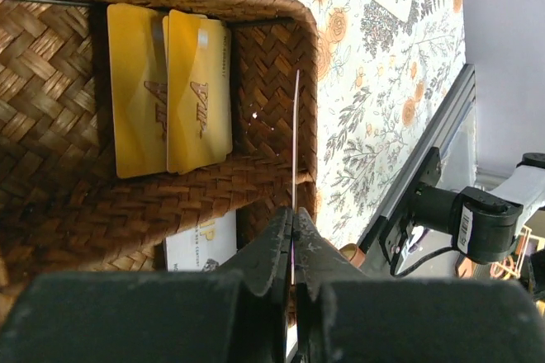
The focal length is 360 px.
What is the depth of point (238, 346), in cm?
3.8
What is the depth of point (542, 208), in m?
0.55
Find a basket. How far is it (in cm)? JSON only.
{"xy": [45, 214], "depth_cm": 15.9}
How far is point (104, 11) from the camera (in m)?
0.18
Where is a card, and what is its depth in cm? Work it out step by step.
Position in the image: (135, 32)
Endpoints: (112, 91), (167, 90)
Apparent size = √((167 − 112)² + (91 − 90)²) = 55 px
Actual size ≈ 2.7 cm
Depth = focal length × actual size / apparent size = 360 × 2.7 / 55 = 17.7 cm
